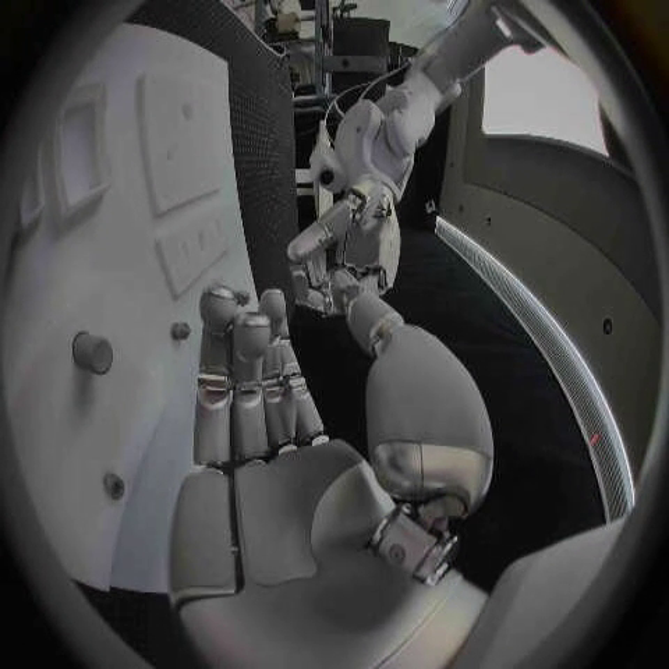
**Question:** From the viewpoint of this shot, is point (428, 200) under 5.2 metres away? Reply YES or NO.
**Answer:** YES

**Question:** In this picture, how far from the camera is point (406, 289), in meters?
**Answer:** 1.5 metres

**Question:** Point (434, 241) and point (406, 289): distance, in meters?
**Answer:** 1.3 metres

